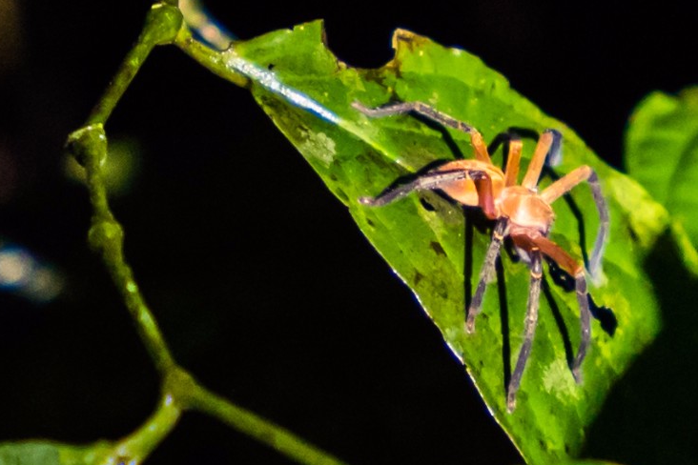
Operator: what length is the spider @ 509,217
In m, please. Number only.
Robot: 0.05
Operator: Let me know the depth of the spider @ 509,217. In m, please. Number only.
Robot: 0.22
